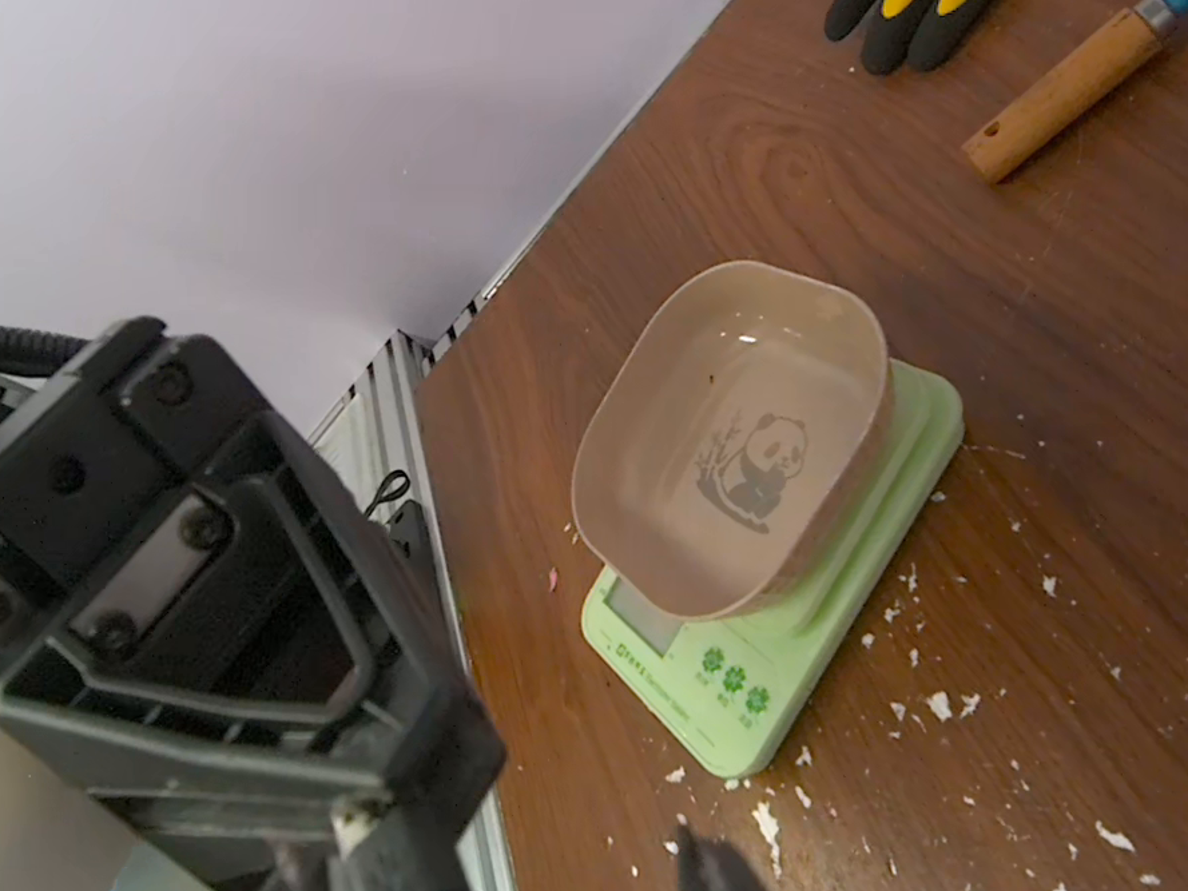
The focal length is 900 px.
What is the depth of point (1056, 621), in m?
0.317
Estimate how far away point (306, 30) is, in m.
0.655
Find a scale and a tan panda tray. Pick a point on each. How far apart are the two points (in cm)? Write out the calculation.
Scale: at (720, 679), depth ≈ 38.7 cm
Tan panda tray: at (730, 450), depth ≈ 41.7 cm
Gap in the image plane ≈ 9.1 cm
Depth gap = 41.7 - 38.7 = 3.0 cm
Total distance = sqrt(gap in the image plane^2 + depth gap^2) = sqrt(9.1^2 + 3.0^2) = 9.6 cm
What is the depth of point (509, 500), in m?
0.590
